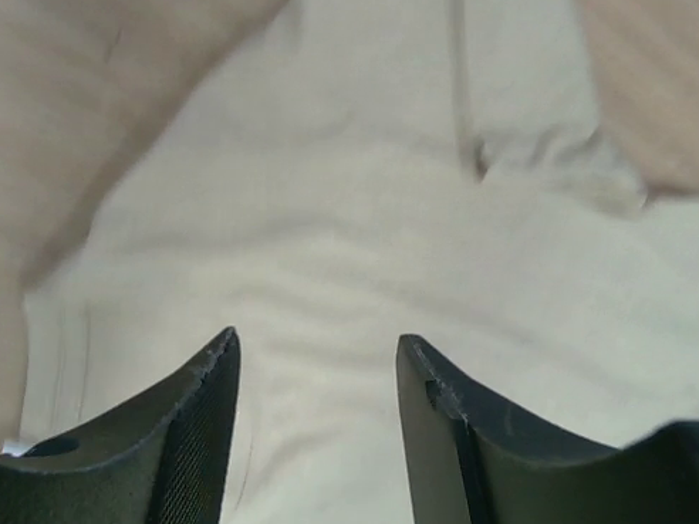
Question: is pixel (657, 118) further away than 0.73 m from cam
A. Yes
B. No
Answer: B. No

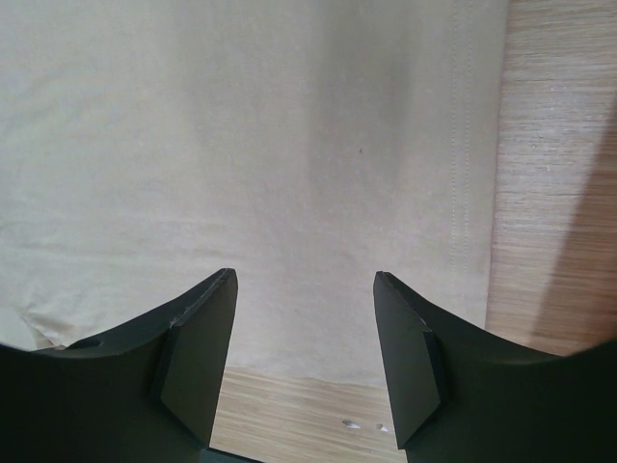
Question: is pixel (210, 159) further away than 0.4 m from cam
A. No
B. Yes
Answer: A. No

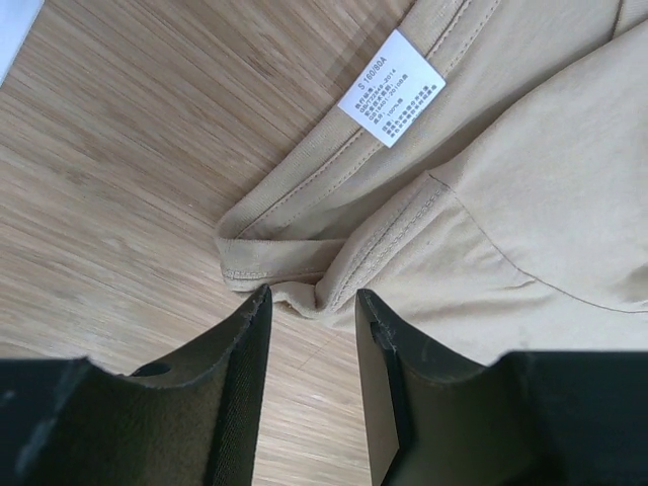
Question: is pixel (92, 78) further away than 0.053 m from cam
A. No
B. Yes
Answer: B. Yes

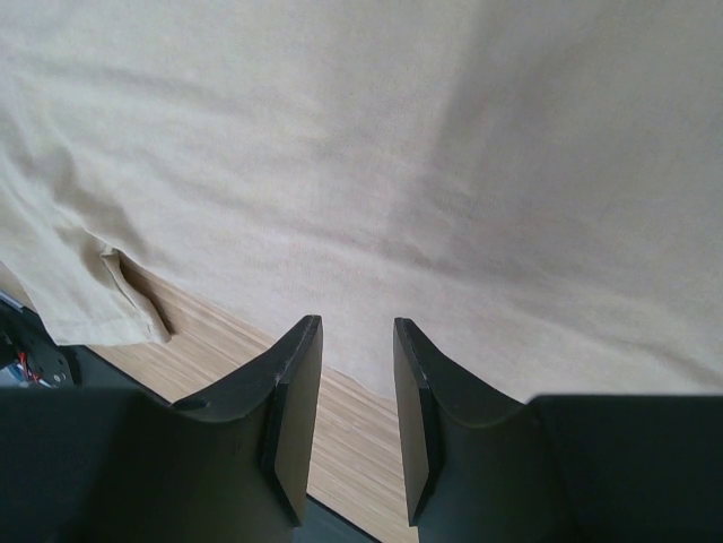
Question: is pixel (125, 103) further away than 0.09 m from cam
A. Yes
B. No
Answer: A. Yes

